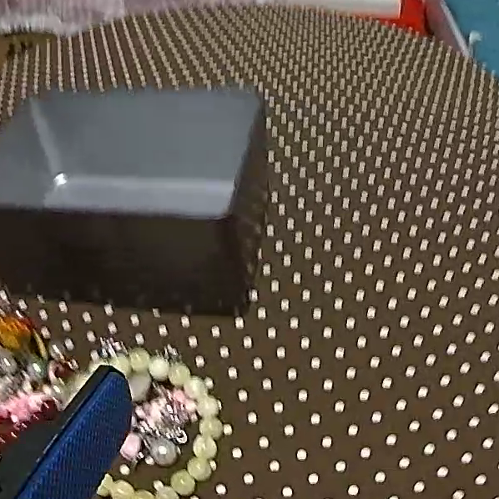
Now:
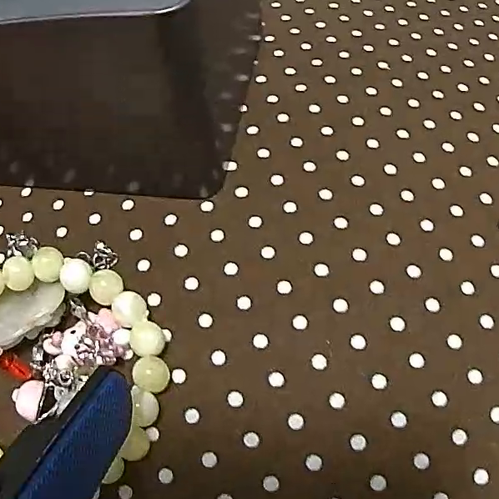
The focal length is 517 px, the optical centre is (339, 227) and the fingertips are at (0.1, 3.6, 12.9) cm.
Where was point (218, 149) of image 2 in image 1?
[246, 285]
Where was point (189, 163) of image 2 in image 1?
[228, 295]
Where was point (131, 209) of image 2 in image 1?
[188, 324]
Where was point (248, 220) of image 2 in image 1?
[267, 332]
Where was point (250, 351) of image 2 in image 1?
[272, 414]
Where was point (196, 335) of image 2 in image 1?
[237, 403]
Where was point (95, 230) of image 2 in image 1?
[164, 337]
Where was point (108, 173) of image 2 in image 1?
[171, 298]
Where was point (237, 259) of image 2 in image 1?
[261, 356]
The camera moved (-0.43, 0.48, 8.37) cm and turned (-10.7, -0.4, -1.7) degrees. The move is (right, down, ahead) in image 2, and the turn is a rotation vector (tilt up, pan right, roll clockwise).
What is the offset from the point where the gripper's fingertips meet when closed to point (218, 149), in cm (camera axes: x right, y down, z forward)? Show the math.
Match in image 1: (246, 285)
Lens distortion: too large to triangulate
Depth by eye ≈ 15.4 cm
Right of the camera = (x - centre x) × depth / focal length = (218 - 339) × 15.4 / 517 = -3.6 cm
Down from the camera = (y - centre y) × depth / focal length = (149 - 227) × 15.4 / 517 = -2.3 cm
From the fingertips = (right, down, depth) - fingertips = (-3.6, -2.3, 15.4) - (0.1, 3.6, 12.9) = (-3.7, -5.9, 2.5) cm
Between the fingers? no
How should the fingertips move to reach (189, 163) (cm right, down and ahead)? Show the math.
Match in image 1: (228, 295)
Lens distortion: small
Corrected for the turn = (228, 295) rotated by (10.7, 0.4, 1.7) degrees = (232, 195)
Parallax in x = 232 - 189 = 43 px
Pixels from centre = 232 - 339 = -107 px
Depth = (focal length × move right - pixels from centre × move ahead) / parallax = (517 × (-0.43) - (-107) × 8.37) / 43 = (-222.31 - (-895.59)) / 43 = 673.28 / 43 = 15.7 cm
Right of the camera ≈ -4.7 cm
Down from the camera ≈ -2.0 cm
From the fingertips = (right, down, depth) - fingertips = (-4.7, -2.0, 15.7) - (0.1, 3.6, 12.9) = (-4.8, -5.6, 2.8) cm
Between the fingers? no
